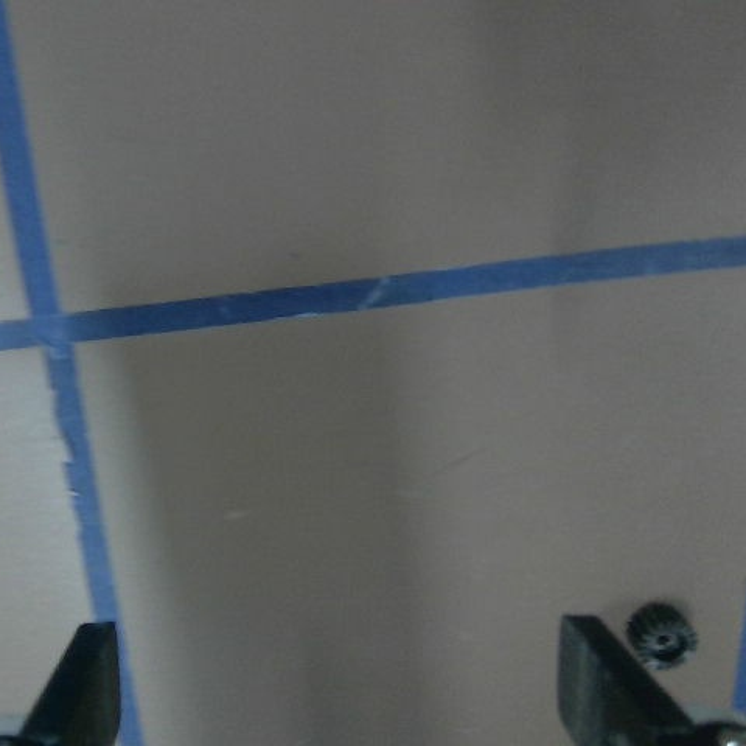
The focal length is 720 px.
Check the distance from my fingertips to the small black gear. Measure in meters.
approx. 0.19 m
